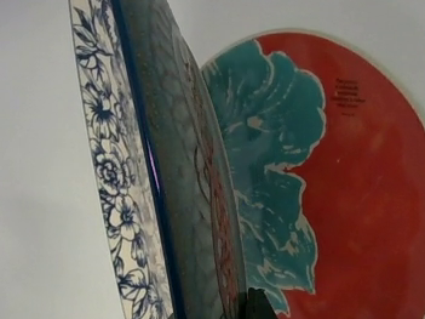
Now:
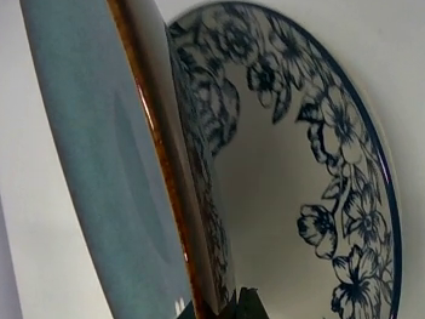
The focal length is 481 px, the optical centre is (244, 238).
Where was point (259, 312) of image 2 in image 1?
on the gripper
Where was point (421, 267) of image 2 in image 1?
out of view
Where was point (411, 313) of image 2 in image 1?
out of view
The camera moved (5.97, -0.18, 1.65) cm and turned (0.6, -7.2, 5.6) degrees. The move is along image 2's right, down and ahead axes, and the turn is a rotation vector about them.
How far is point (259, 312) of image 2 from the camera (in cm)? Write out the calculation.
In image 1: it moves with the camera, so can't triangulate
Depth by eye ≈ 12.1 cm
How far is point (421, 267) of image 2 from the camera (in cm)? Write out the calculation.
In image 1: out of view, so can't triangulate
Depth by eye ≈ 19.7 cm
